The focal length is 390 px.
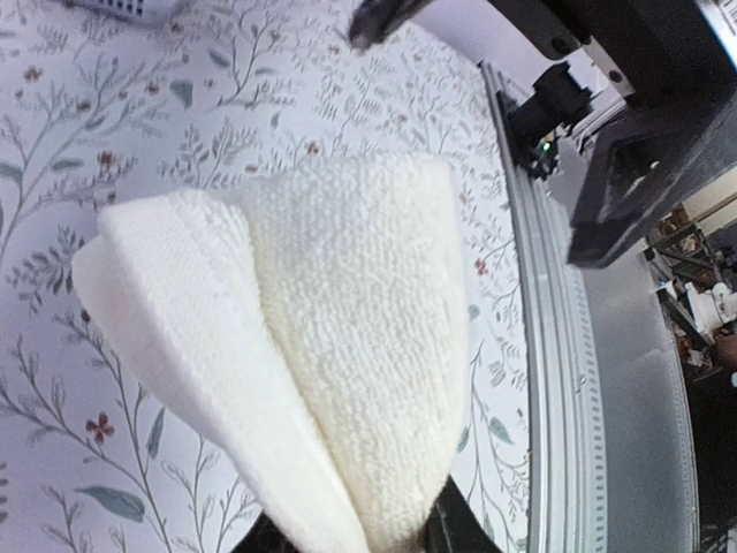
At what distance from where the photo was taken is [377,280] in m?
0.064

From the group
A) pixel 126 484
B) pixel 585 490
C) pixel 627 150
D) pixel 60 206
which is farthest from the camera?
pixel 585 490

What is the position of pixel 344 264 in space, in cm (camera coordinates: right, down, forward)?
(-0.3, -0.1, 6.3)

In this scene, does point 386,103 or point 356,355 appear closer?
point 356,355

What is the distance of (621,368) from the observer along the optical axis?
0.438 m

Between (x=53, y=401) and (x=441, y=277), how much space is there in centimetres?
18.8

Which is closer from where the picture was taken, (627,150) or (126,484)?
(627,150)

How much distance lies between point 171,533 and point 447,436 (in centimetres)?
16.3

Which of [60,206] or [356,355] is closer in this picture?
[356,355]

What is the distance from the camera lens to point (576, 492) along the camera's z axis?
29.4 centimetres

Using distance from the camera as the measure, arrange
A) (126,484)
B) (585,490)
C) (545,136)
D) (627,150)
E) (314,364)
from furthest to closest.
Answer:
(545,136)
(585,490)
(126,484)
(627,150)
(314,364)

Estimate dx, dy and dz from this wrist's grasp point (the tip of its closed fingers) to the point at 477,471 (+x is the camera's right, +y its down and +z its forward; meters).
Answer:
(0.080, 0.092, 0.157)

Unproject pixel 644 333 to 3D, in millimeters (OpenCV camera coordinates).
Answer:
(467, 103, 539)

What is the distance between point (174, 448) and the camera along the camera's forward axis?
0.164m

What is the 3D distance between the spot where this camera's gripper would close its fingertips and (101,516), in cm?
14.1

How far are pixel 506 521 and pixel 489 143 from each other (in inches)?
17.51

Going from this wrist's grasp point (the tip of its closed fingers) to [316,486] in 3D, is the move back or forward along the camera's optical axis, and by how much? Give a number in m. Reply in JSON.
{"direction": "back", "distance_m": 0.039}

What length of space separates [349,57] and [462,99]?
0.191 m

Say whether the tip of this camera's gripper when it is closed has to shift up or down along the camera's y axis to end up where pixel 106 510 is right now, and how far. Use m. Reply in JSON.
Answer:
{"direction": "down", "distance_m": 0.059}

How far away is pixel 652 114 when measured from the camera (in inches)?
4.38

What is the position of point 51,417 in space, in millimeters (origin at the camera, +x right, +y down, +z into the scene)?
(-148, 69, 136)

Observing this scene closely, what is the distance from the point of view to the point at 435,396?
64mm

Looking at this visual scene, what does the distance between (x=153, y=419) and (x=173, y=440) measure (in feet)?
0.046

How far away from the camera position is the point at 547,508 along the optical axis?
10.55 inches

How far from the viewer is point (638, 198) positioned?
9.3 centimetres

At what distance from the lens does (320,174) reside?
64mm
